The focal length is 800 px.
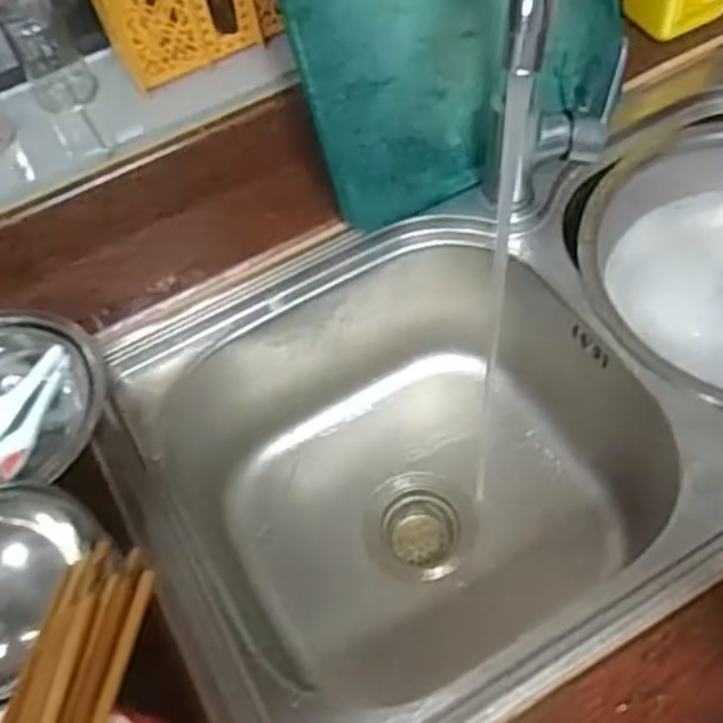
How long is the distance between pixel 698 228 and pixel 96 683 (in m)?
0.681

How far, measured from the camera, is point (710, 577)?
0.509 m

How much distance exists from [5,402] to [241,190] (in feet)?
0.924

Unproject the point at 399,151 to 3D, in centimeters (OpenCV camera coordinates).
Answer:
(3.3, -18.2, 69.6)

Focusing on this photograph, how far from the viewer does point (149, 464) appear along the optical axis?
631mm

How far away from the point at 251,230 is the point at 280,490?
0.877 ft

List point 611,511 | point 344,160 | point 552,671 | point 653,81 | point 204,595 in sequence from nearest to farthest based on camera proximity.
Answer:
point 552,671 < point 204,595 < point 344,160 < point 611,511 < point 653,81

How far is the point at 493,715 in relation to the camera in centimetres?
49.0

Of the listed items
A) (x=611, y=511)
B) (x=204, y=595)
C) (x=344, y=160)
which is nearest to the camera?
(x=204, y=595)

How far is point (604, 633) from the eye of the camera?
1.666 feet

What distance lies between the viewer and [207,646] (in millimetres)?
538

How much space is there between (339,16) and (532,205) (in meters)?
0.243

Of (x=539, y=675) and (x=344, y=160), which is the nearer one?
(x=539, y=675)

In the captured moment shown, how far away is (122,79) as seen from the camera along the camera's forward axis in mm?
723

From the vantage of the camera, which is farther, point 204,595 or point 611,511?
point 611,511

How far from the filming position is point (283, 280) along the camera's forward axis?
72.0 cm

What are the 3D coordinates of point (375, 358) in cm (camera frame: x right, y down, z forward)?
(1.6, -0.3, 84.2)

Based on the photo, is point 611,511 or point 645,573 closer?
point 645,573

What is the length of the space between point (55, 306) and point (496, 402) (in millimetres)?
428

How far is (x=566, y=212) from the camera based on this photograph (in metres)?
0.740

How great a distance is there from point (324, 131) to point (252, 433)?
0.304 m

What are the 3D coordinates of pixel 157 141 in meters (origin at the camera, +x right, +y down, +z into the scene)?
(-0.173, -0.186, 0.685)

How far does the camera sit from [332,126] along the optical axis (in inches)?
25.90
